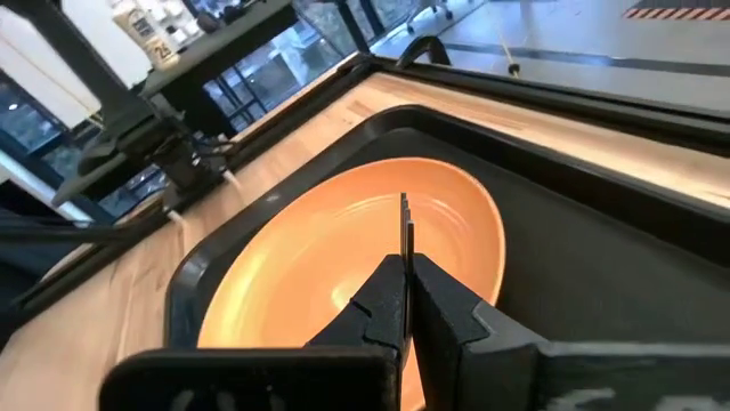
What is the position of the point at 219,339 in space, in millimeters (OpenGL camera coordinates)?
(-123, -107, -297)

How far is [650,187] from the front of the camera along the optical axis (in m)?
0.222

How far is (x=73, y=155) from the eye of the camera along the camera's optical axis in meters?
2.877

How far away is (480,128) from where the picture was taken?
0.345 meters

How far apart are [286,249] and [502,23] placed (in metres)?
2.896

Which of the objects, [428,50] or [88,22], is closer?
[428,50]

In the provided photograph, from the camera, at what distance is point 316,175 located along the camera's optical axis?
462 mm

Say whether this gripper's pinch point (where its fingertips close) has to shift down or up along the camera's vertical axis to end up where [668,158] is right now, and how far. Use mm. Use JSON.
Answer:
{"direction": "up", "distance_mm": 52}

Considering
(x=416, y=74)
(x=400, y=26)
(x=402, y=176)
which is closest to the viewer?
(x=402, y=176)

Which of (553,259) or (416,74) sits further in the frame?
(416,74)

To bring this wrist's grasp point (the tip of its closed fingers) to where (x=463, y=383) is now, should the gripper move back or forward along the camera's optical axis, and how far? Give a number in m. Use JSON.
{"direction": "back", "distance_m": 0.050}

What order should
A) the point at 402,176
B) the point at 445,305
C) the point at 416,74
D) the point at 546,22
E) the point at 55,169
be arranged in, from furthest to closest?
the point at 55,169
the point at 546,22
the point at 416,74
the point at 402,176
the point at 445,305

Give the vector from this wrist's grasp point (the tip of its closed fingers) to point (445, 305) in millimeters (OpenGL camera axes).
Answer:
(4, -1, 36)

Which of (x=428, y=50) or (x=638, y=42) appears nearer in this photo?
(x=428, y=50)

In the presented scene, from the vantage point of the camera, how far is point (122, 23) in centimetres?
84.8

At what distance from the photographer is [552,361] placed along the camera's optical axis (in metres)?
0.036

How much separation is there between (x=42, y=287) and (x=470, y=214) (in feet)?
2.353

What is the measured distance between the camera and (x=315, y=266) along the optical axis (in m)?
0.340

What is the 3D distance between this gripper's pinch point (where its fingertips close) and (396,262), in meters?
0.012

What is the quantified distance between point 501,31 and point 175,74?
7.868 feet

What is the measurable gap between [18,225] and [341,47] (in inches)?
117.91

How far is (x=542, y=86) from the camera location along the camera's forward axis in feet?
1.164

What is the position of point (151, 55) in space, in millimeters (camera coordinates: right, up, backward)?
(-541, 370, -896)

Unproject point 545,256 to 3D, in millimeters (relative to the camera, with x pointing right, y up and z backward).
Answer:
(116, -33, -245)

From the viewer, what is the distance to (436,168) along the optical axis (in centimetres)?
31.0

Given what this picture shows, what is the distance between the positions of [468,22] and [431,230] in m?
3.199
